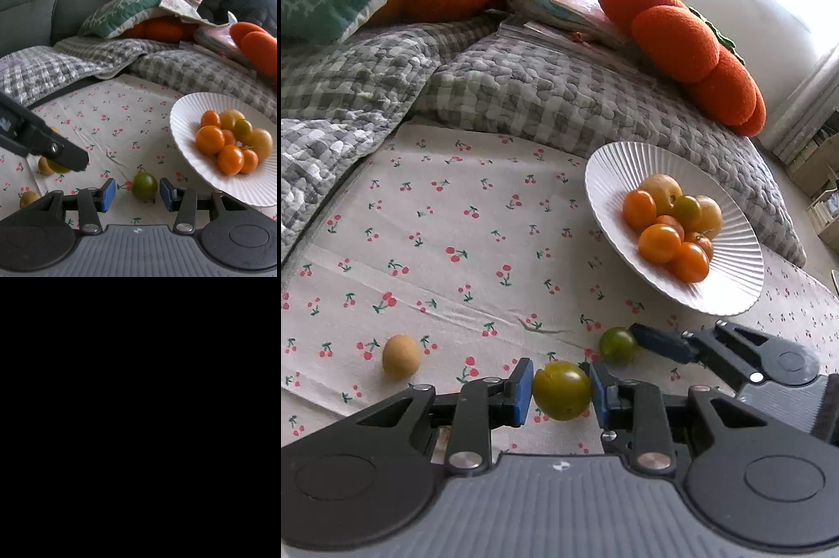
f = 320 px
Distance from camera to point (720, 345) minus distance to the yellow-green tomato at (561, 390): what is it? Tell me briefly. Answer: 2.0 in farther.
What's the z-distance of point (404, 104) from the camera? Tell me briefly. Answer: About 10.1 in.
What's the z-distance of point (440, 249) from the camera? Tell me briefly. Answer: Estimated at 9.3 in.
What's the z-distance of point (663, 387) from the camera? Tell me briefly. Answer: I'd say 9.2 in.
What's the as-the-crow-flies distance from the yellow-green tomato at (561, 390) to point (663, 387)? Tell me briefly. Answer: Roughly 5.4 in.
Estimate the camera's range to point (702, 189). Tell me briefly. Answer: I'd say 13.5 in.
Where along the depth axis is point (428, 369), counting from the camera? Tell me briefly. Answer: It's 7.4 in away.
